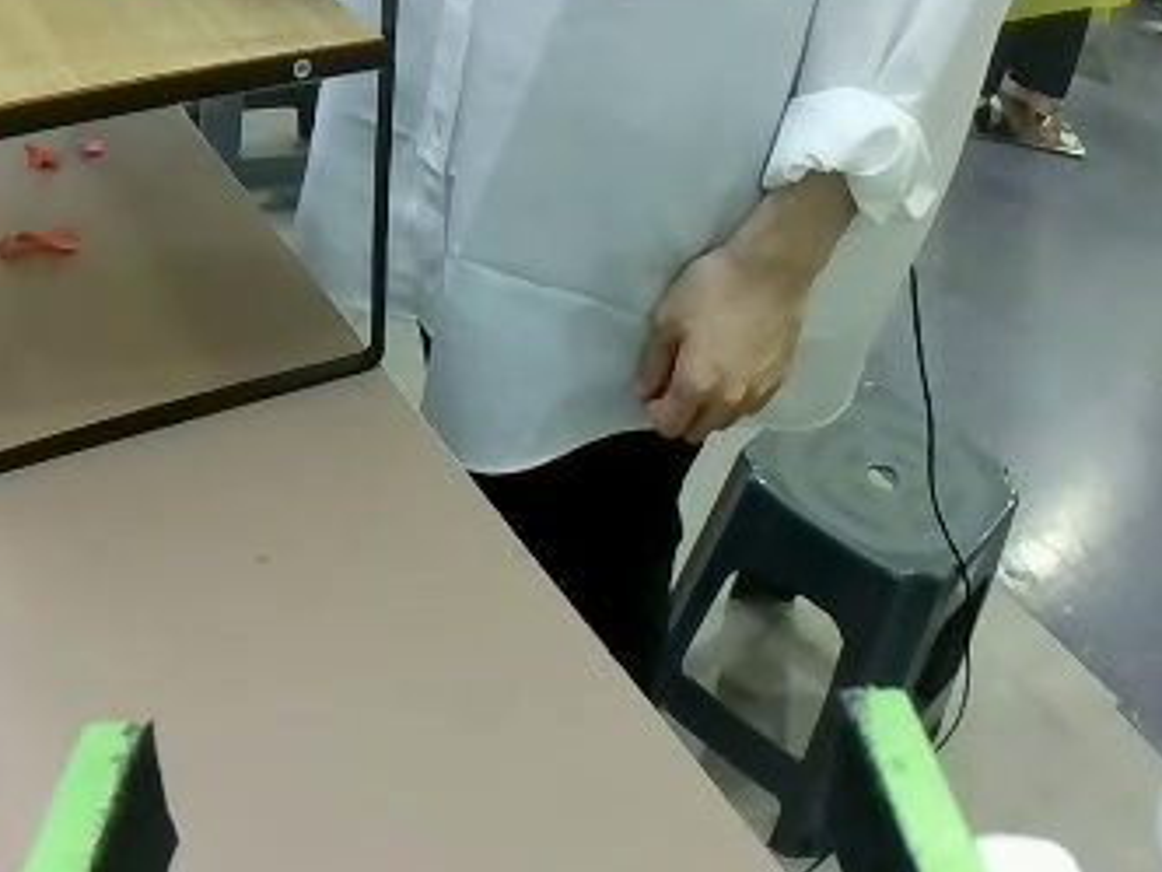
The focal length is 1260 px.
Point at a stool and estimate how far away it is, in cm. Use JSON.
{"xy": [820, 516], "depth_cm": 123.2}
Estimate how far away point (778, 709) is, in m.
1.47
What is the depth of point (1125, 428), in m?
2.04
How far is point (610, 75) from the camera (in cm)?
65.3
